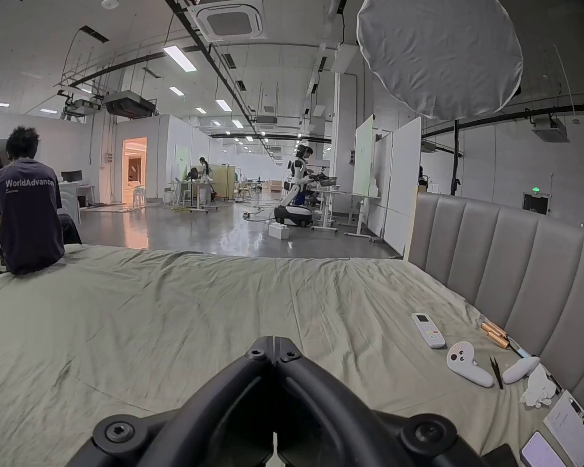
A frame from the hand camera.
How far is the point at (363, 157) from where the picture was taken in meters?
3.98 m
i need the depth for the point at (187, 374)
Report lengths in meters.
0.32 m
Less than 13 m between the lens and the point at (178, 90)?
yep
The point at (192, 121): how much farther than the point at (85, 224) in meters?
3.29 m
